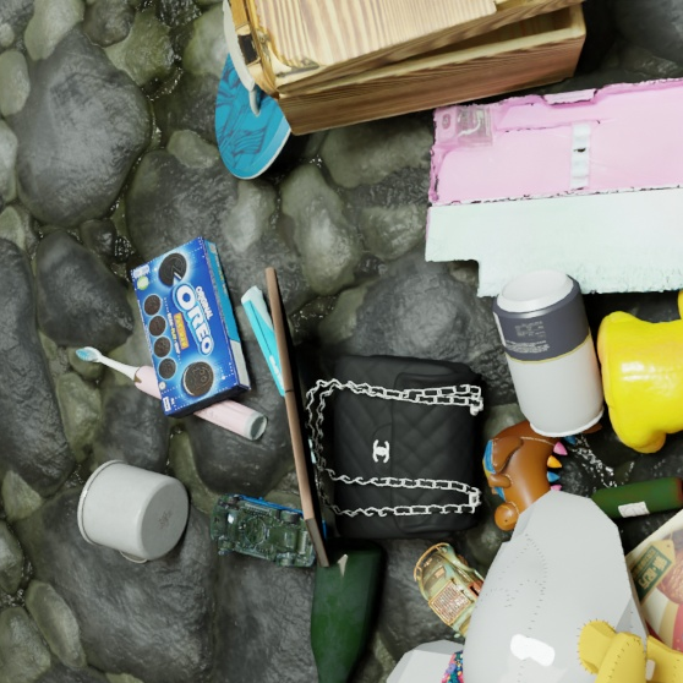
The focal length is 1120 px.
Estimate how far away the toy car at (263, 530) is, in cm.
101.2
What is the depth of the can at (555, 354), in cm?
83.8
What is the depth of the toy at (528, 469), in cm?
88.4
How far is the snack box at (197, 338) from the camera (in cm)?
102.9
